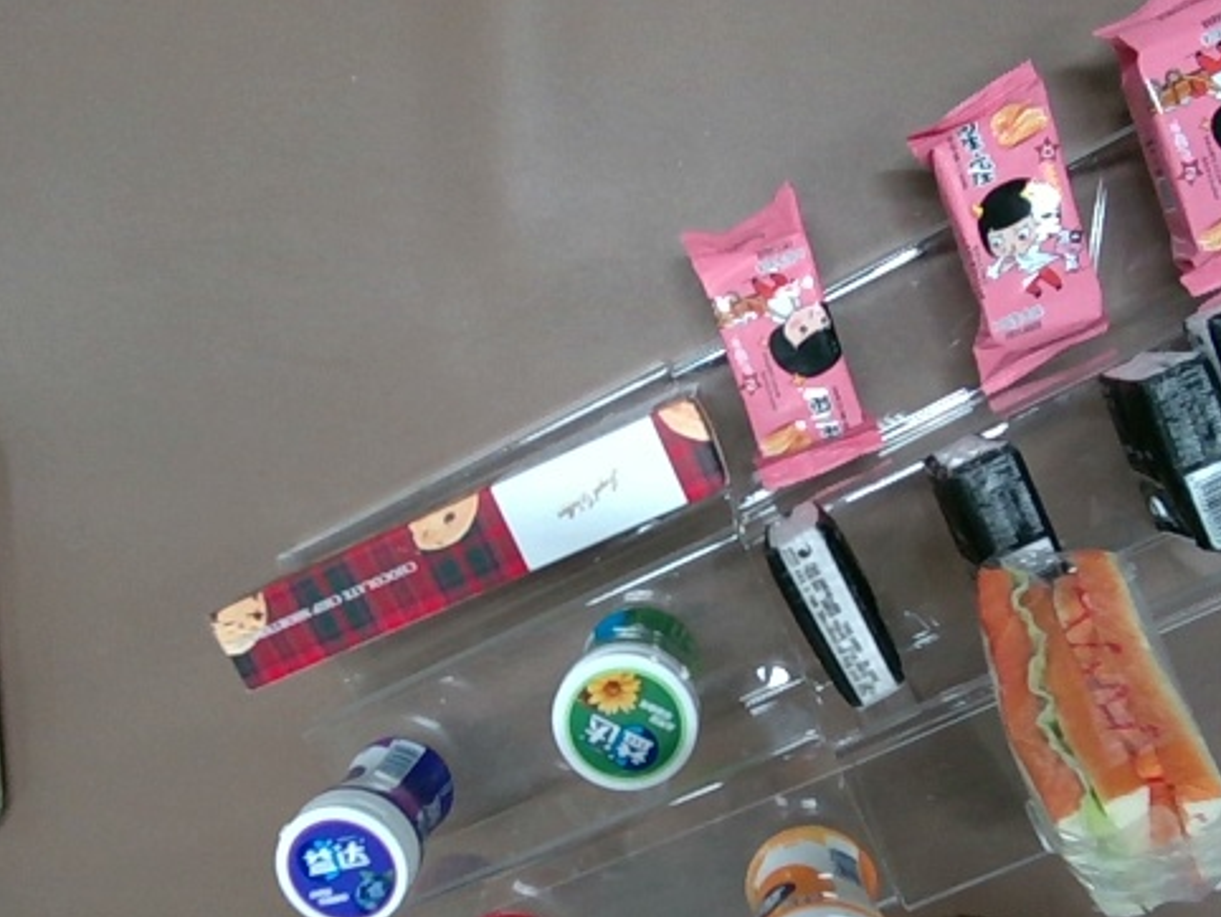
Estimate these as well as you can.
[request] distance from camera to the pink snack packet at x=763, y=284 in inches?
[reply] Around 16.6 in.
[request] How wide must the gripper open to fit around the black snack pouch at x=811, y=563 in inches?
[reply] Around 1.2 in.
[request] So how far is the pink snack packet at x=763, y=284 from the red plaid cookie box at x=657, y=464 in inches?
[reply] Around 3.8 in.
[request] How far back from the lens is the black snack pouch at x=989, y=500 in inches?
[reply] Around 14.1 in.
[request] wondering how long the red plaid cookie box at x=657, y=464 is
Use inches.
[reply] Around 9.2 in.
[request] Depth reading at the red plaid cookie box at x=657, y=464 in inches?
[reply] Around 15.7 in.
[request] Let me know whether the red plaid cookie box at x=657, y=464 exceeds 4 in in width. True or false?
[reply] False.
